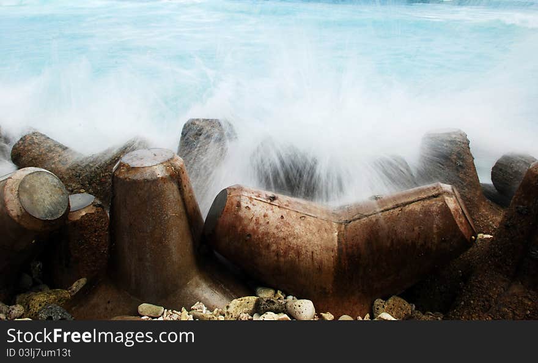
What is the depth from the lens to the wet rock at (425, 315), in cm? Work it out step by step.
Opposite edges: (410, 315), (442, 317)
Real size across the line of sight ≈ 17.3 cm
Apparent size = √((442 - 410)² + (317 - 315)²) = 32 px
Focal length ≈ 410 px
Distance = focal length · real size / apparent size = 410 · 17.3 / 32 = 221.7 cm
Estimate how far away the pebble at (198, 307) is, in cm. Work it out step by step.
Opposite edges: (190, 309), (208, 309)
Real size across the line of sight ≈ 9.4 cm
Apparent size = 208 - 190 = 18 px
Distance = focal length · real size / apparent size = 410 · 9.4 / 18 = 214.1 cm
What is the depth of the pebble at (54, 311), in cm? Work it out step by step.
Opposite edges: (36, 315), (71, 315)
Real size across the line of sight ≈ 16.4 cm
Apparent size = 71 - 36 = 35 px
Distance = focal length · real size / apparent size = 410 · 16.4 / 35 = 192.1 cm
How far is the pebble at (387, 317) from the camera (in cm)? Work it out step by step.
Opposite edges: (374, 318), (398, 319)
Real size across the line of sight ≈ 12.0 cm
Apparent size = √((398 - 374)² + (319 - 318)²) = 24 px
Distance = focal length · real size / apparent size = 410 · 12.0 / 24 = 205.0 cm
